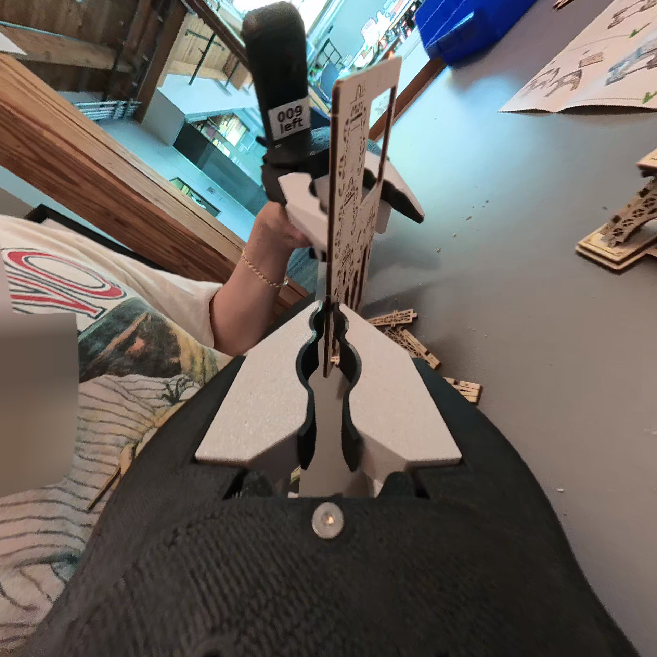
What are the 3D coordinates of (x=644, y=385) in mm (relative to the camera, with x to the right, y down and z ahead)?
(107, 19, 94)

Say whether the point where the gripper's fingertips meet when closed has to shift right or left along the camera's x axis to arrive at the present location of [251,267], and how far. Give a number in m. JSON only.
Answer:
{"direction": "left", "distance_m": 0.097}

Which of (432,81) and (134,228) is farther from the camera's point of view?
(134,228)

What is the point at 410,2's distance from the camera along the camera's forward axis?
388.1 centimetres

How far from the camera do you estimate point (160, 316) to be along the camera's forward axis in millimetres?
306

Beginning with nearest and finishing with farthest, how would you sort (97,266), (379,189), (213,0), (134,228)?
(379,189) → (97,266) → (134,228) → (213,0)

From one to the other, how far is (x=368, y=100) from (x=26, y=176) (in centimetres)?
100.4

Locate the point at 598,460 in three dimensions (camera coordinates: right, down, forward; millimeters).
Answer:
(90, 44, 92)

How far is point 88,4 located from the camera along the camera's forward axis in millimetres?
3093

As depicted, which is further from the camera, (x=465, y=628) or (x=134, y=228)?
(x=134, y=228)

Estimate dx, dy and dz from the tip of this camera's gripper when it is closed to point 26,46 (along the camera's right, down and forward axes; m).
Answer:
(-2.886, -2.683, 2.479)

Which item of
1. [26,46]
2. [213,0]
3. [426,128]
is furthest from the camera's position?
[213,0]

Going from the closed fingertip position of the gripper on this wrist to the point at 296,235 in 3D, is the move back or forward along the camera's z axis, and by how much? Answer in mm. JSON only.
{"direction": "forward", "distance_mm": 136}

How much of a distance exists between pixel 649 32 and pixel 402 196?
0.625ft

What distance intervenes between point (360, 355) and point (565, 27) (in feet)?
1.396

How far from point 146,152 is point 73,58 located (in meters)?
1.065

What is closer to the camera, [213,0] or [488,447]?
[488,447]

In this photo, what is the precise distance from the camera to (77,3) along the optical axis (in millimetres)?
2986

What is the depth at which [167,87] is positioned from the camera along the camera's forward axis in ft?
14.036

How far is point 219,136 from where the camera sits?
196.08 inches

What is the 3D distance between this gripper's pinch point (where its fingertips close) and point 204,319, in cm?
30.2

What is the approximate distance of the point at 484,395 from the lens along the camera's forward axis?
0.432ft

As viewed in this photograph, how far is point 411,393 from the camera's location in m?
0.081

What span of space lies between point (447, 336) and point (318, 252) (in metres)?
0.124

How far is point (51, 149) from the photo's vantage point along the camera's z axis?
64.1cm

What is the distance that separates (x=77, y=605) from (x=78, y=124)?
1036 millimetres

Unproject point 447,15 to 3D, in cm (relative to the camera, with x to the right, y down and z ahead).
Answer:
(22.0, -58.2, 51.3)
